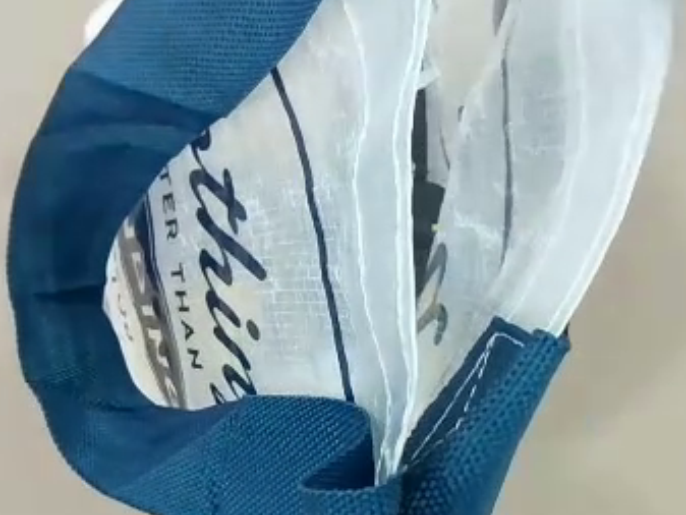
1. Depth of the spot at pixel 640,233 from the viewer?
a: 8.2 centimeters
b: 43.2 centimeters
c: 14.2 centimeters
d: 24.8 centimeters
b
2. Which one is farther, camera-wise: the spot at pixel 591,159 or the spot at pixel 684,507?
a: the spot at pixel 591,159
b: the spot at pixel 684,507
b
3. How far is the spot at pixel 3,161 from me, looking through this camera?
a: 35.0 centimeters
b: 8.2 centimeters
c: 16.9 centimeters
a
4. What is the distance between the camera and the spot at pixel 397,412?
a: 24.3 centimeters
b: 13.1 centimeters
b
5. How far away from the viewer does the spot at pixel 666,395 sit?
a: 43.8 centimeters
b: 64.4 centimeters
a
6. So how far away from us is the spot at pixel 573,229 in this picture?
a: 13.9 centimeters
b: 9.7 centimeters
c: 6.7 centimeters
d: 4.7 centimeters
a
7. For the log: distance between the spot at pixel 684,507 and the spot at pixel 3,161?
a: 81.4 centimeters
b: 140.2 centimeters
c: 241.5 centimeters
d: 47.3 centimeters
d
